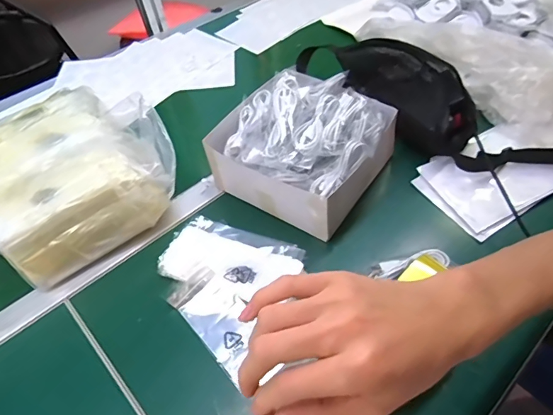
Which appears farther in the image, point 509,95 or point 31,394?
point 509,95

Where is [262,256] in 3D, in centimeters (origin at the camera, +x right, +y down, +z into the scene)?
(-1.7, 6.4, 55.1)

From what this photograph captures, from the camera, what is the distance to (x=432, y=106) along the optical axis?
0.631m

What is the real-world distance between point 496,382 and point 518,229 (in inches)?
7.88

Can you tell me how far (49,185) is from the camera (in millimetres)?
537

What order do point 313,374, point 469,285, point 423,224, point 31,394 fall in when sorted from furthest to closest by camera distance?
point 423,224
point 31,394
point 469,285
point 313,374

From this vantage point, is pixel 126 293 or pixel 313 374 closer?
pixel 313 374

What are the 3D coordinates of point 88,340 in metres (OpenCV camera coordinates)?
(-0.220, 0.157, 0.525)

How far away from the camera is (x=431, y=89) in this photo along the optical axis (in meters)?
0.652

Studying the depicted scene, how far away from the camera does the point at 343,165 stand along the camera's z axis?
0.526 meters

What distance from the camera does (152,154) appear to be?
57.3cm

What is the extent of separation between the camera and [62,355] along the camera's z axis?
0.518 metres

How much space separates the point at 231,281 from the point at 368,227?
0.201 meters

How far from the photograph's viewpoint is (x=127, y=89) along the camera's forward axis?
0.820 m

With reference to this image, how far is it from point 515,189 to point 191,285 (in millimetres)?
473

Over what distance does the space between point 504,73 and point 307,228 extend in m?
0.428

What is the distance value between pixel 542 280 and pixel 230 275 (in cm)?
35.6

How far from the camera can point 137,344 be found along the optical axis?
51.2cm

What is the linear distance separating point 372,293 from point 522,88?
0.576m

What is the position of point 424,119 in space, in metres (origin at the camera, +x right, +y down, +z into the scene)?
(0.229, -0.136, 0.625)

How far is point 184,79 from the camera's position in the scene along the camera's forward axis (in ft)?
2.730

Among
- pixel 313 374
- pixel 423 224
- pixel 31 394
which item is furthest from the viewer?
pixel 423 224

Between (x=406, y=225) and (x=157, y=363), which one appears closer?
(x=157, y=363)
